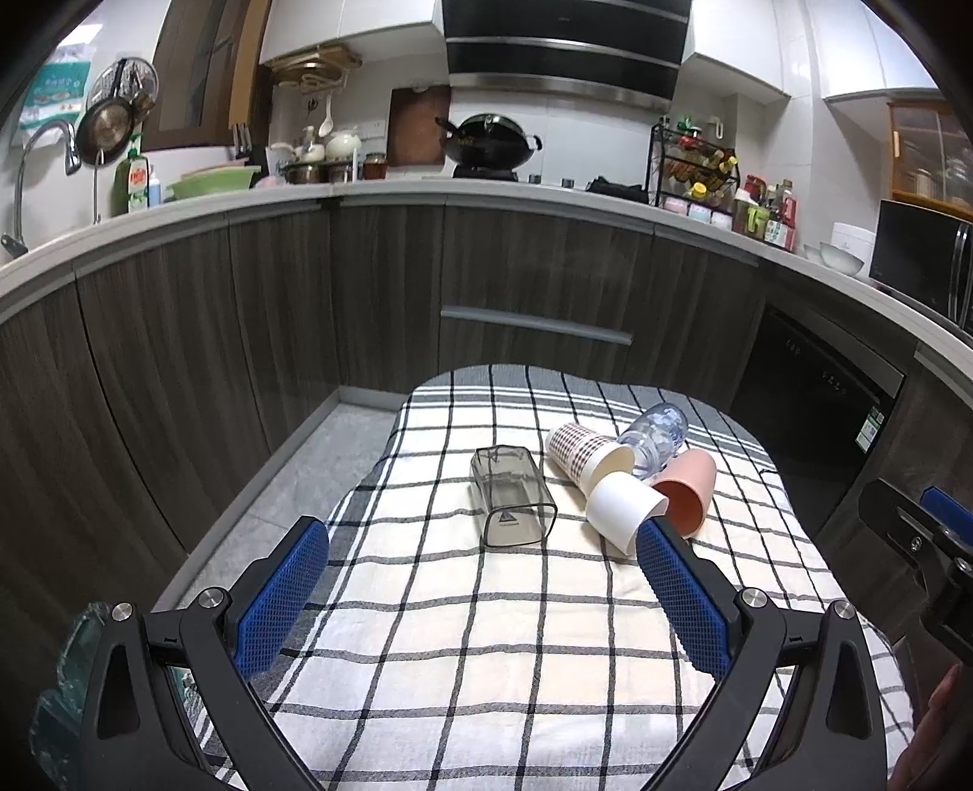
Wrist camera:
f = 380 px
Question: Excluding the object nearer the right edge of the view, which one remains, the pink cup at <688, 493> or the smoky square cup at <511, 496>? Format: JSON
Answer: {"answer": "the smoky square cup"}

Question: If the image is turned a quarter turn counterclockwise, does the smoky square cup at <511, 496> end up higher or lower than the pink cup at <688, 493>? Format: JSON
Answer: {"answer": "lower"}

